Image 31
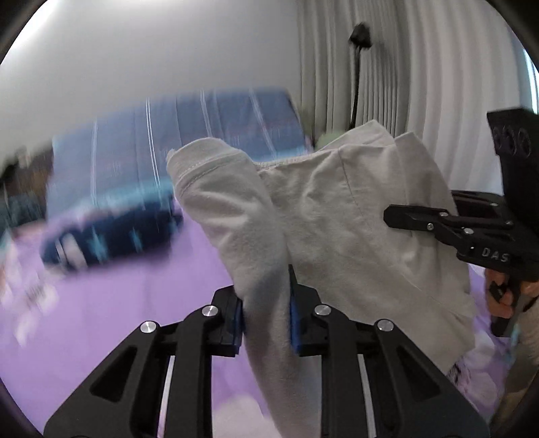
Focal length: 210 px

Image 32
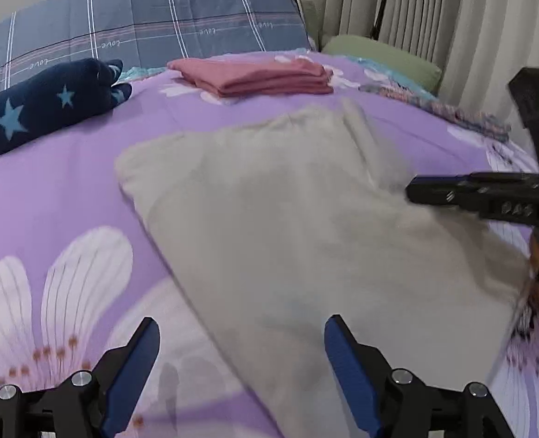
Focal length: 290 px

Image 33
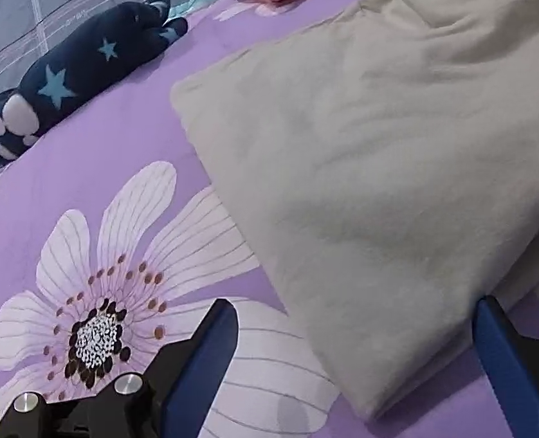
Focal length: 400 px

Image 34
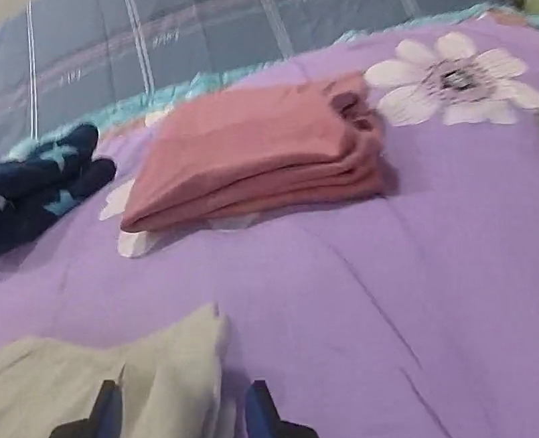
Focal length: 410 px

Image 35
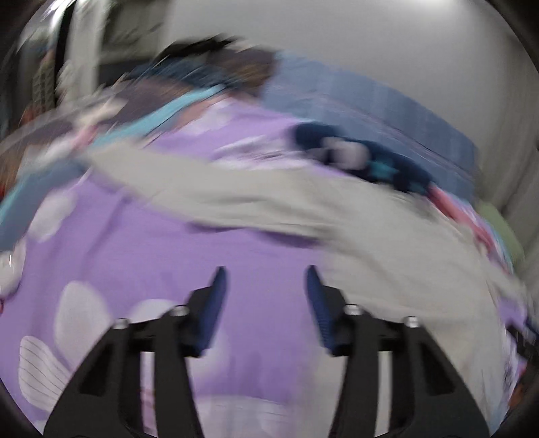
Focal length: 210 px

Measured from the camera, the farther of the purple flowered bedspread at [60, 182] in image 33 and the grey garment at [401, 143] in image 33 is the purple flowered bedspread.
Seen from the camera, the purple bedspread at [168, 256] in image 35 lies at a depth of 7 in.
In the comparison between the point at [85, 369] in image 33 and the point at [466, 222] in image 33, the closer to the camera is the point at [466, 222] in image 33.
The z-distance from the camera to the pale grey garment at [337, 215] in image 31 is 6 in.
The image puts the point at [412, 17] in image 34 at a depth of 32 in.
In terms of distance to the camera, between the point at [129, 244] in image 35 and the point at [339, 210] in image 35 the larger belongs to the point at [339, 210] in image 35.
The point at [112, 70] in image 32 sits 14 in from the camera.
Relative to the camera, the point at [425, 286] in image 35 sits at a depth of 9 in.
